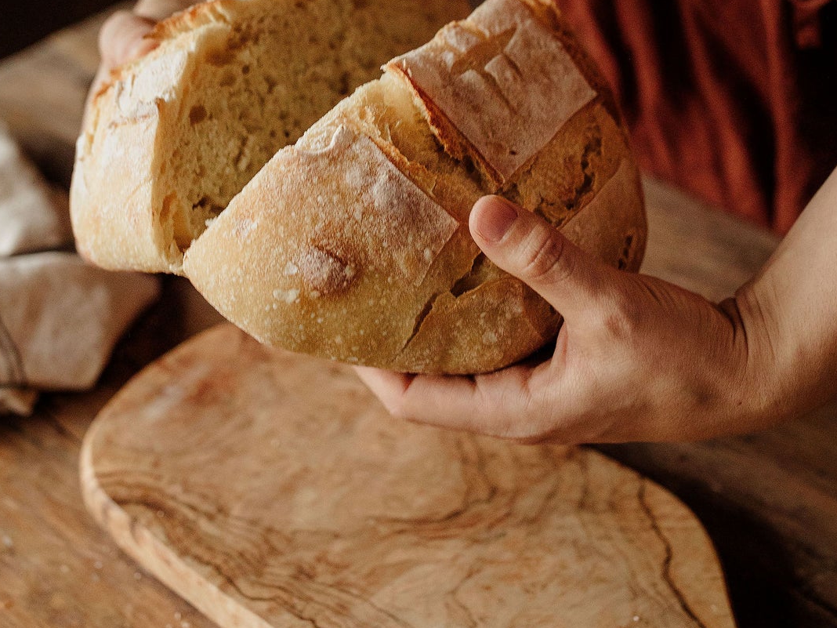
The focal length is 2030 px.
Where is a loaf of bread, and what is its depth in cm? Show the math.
Location: (415, 198)
Edge pixels: (239, 324), (606, 86)
Span in pixels = √((606 - 239)² + (324 - 86)²) = 437 px
Physical span ≈ 18.0 cm
Depth = focal length · physical span / span in pixels = 2030 · 18.0 / 437 = 83.6 cm
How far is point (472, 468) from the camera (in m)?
0.939
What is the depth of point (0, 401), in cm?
98.5
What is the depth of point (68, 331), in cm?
100.5
